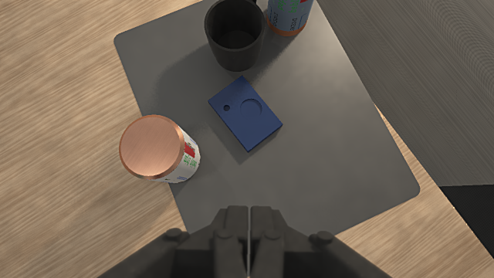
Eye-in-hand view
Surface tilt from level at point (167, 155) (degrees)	0
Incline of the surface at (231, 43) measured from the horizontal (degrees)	0
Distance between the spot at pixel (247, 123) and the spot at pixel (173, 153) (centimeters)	13.7
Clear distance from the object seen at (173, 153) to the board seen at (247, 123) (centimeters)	5.2
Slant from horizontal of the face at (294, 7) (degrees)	90
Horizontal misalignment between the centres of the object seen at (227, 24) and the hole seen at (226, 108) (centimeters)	10.1
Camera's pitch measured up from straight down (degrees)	11
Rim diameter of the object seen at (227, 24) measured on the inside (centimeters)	7.5
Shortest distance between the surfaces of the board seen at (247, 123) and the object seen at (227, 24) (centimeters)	1.1
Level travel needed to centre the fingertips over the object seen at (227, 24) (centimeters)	23.9
